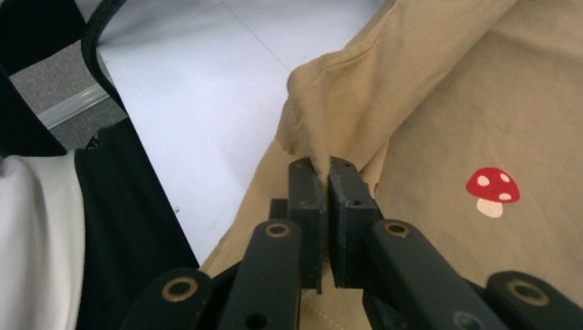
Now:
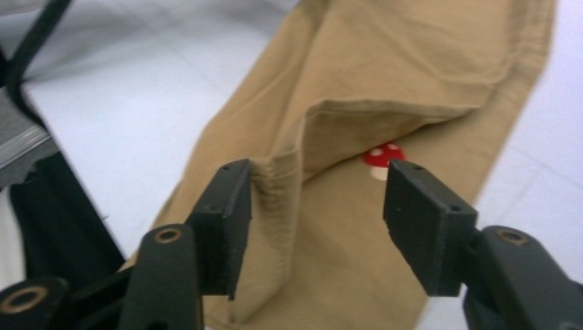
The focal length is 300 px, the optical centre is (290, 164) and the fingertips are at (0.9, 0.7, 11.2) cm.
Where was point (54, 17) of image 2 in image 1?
out of view
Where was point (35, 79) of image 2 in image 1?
[106, 43]
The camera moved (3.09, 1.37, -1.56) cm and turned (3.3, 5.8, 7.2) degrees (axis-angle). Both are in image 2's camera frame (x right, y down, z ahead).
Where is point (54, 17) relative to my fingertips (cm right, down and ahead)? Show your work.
Match in image 1: out of view, so can't triangulate
Depth: about 23.5 cm
Right of the camera: about -18.7 cm
Down from the camera: about -11.7 cm
From the fingertips = (right, down, depth) - fingertips = (-18.7, -11.7, 23.5) - (0.9, 0.7, 11.2) = (-19.6, -12.4, 12.3) cm
Would closing now pinch that exact spot? no
